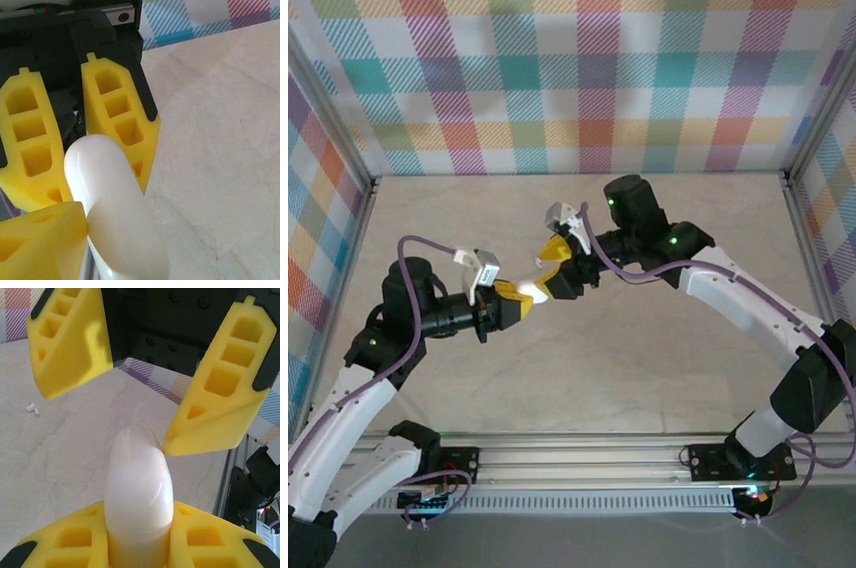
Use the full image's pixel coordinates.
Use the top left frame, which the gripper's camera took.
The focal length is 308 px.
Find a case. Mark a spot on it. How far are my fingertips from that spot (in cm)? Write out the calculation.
Where the fingertips would meet: at (185, 217), depth ~ 9.3 cm
Case: at (115, 217), depth ~ 9.4 cm
Forward = object depth - fingertip depth = 9.4 - 9.3 = 0.1 cm
Right of the fingertips ~ -2.1 cm
Down from the fingertips ~ 0.1 cm
Total distance = sqrt(forward**2 + right**2 + down**2) = sqrt(0.1**2 + (-2.1)**2 + 0.1**2) = 2.1 cm
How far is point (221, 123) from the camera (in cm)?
48.7
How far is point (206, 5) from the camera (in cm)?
65.0
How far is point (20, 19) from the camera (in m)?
0.129
